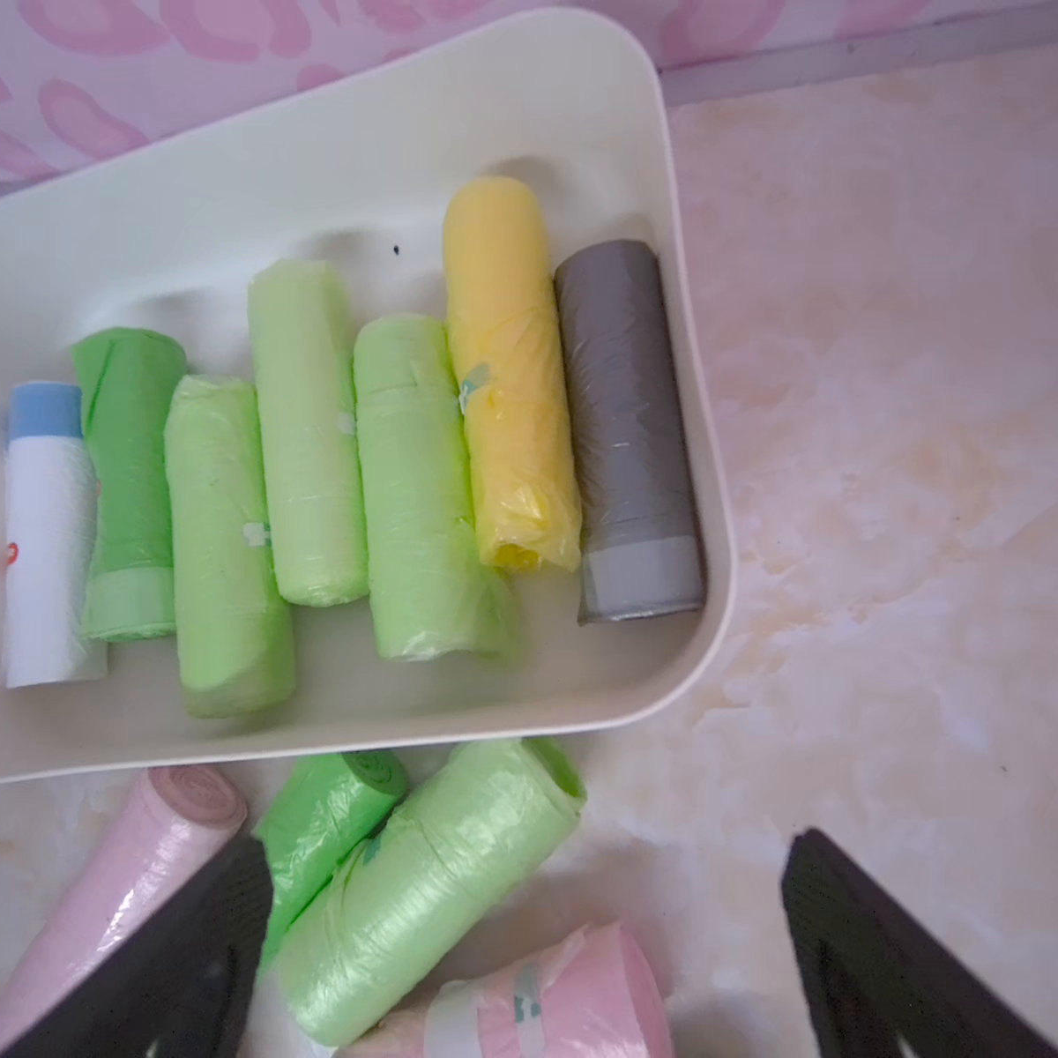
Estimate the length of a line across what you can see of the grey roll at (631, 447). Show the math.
Physical size ≈ 14.6 cm
Opposite edges: (616, 241), (644, 618)
Apparent size = sqrt((644 - 616)^2 + (618 - 241)^2) = 378 px
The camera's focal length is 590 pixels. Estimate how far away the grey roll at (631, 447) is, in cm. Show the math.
Distance = focal length * physical size / apparent size = 590 * 14.6 / 378 = 22.8 cm
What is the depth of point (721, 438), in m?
0.27
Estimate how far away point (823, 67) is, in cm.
29.2
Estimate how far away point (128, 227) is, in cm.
30.3
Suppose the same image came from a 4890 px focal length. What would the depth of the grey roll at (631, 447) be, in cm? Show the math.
Distance = focal length * physical size / apparent size = 4890 * 14.6 / 378 = 188.9 cm
